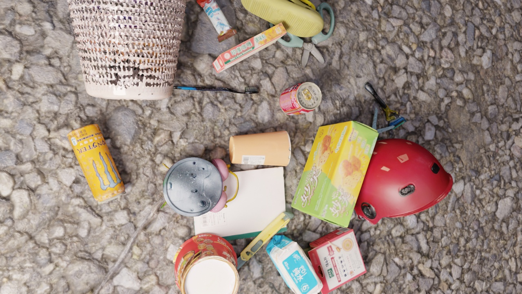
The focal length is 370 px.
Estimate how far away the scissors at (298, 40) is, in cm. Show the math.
Opposite edges: (282, 45), (329, 5)
Actual size across the view ≈ 14.5 cm
Size in the image = √((329 − 282)² + (45 − 5)²) = 62 px
Depth = focal length × actual size ÷ size in the image = 370 × 14.5 ÷ 62 = 86.5 cm
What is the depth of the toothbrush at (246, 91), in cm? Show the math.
Opposite edges: (173, 89), (258, 90)
Actual size across the view ≈ 18.4 cm
Size in the image = √((258 − 173)² + (90 − 89)²) = 85 px
Depth = focal length × actual size ÷ size in the image = 370 × 18.4 ÷ 85 = 80.1 cm
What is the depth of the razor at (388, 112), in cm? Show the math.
Opposite edges: (364, 84), (403, 123)
Actual size across the view ≈ 13.9 cm
Size in the image = √((403 − 364)² + (123 − 84)²) = 55 px
Depth = focal length × actual size ÷ size in the image = 370 × 13.9 ÷ 55 = 93.5 cm
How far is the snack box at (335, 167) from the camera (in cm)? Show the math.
Opposite edges: (353, 121), (319, 219)
Actual size across the view ≈ 22.6 cm
Size in the image = √((353 − 319)² + (219 − 121)²) = 104 px
Depth = focal length × actual size ÷ size in the image = 370 × 22.6 ÷ 104 = 80.4 cm
